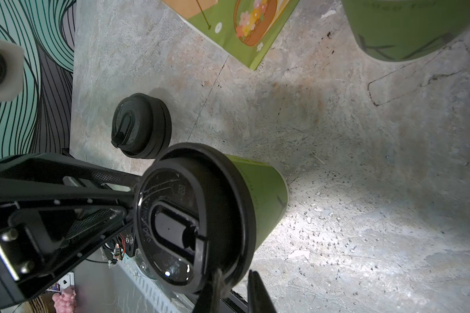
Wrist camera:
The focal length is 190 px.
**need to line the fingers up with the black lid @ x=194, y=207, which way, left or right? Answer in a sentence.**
In the photo, the black lid @ x=194, y=207 is found to the left of the gripper.

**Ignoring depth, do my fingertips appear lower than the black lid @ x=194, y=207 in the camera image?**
Yes.

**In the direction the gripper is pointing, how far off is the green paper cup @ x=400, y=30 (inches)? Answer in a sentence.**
Ignoring sideways offset, the green paper cup @ x=400, y=30 is ahead of the fingertips along the gripper's axis by 2.1 in.

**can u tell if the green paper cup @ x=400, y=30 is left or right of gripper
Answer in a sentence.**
From the hand's current position, the green paper cup @ x=400, y=30 is to the right.

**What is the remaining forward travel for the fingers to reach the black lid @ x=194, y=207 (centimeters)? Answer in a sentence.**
Depth-wise, along the approach, the black lid @ x=194, y=207 lies in front of the fingers by 1.8 cm.

